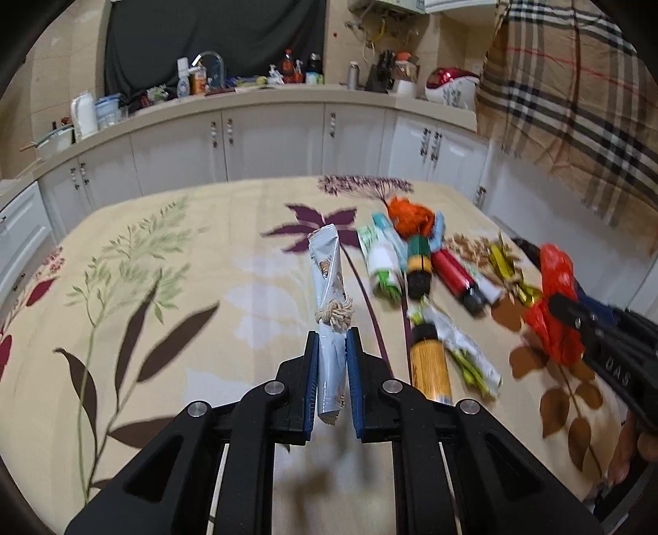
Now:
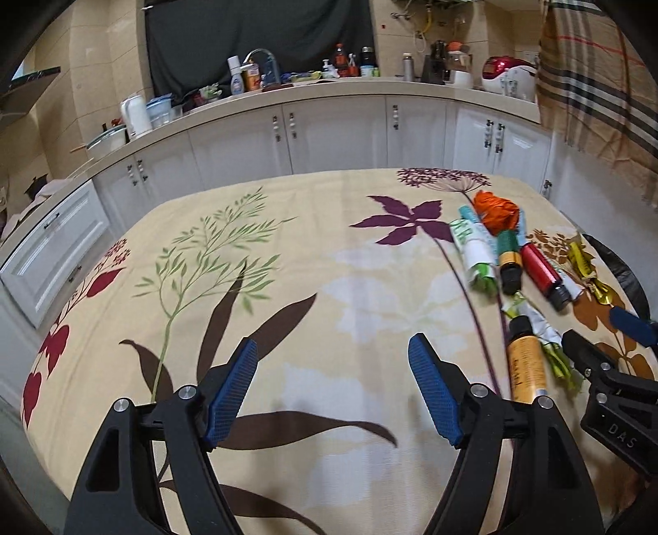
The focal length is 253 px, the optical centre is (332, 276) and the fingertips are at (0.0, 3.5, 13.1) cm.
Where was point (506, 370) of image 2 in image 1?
[408, 375]
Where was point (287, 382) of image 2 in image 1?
[188, 386]
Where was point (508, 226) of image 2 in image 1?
[422, 232]
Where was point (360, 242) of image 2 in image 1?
[266, 250]
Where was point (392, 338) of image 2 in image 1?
[286, 343]
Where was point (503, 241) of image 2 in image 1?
[413, 247]
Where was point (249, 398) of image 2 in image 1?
[154, 403]
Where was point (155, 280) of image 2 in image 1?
[84, 290]
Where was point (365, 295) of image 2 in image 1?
[265, 302]
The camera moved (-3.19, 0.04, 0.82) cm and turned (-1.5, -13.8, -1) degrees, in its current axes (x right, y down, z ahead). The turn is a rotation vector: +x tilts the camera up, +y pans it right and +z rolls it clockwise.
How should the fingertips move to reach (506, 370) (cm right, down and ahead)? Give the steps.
Match in image 1: (408, 375)
Lens distortion: too large to triangulate
Estimated depth ~ 13.1 cm
Right of the camera ~ 11.7 cm
Down from the camera ~ 6.3 cm
From the fingertips = (right, down, depth) - fingertips = (11.7, 6.3, 13.1) - (0.0, 3.5, 13.1) = (11.7, 2.8, 0.0) cm
Between the fingers? no
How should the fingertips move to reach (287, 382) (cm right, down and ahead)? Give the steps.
Match in image 1: (188, 386)
Lens distortion: too large to triangulate
Estimated depth ~ 14.6 cm
Right of the camera ~ -2.8 cm
Down from the camera ~ 6.6 cm
From the fingertips = (right, down, depth) - fingertips = (-2.8, 6.6, 14.6) - (0.0, 3.5, 13.1) = (-2.8, 3.1, 1.5) cm
Between the fingers? no
